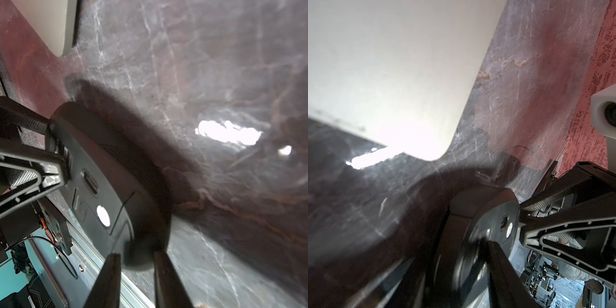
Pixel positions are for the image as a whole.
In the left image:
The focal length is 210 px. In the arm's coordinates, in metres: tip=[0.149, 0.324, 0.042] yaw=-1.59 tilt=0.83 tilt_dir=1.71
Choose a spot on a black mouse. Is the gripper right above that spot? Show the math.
Black mouse: pixel (113, 188)
Spot straight below the gripper: (140, 261)
Error right in the image ~ -0.019 m
Error up in the image ~ 0.028 m
Image right, in the arm's axes = (cos(yaw), sin(yaw)) = (cos(-1.59), sin(-1.59)) = (-0.019, -1.000)
Image up, in the arm's axes = (-sin(yaw), cos(yaw)) = (1.000, -0.019)
Move = error right * image right + error up * image up = -0.019 * (-0.019, -1.000) + 0.028 * (1.000, -0.019) = (0.028, 0.018) m
Target = tip + move = (0.149, 0.324) + (0.028, 0.018) = (0.177, 0.342) m
Distance to move = sqrt(0.028**2 + 0.018**2) = 0.033 m
Lined up (within 0.02 m)? 0.033 >= 0.02, so no
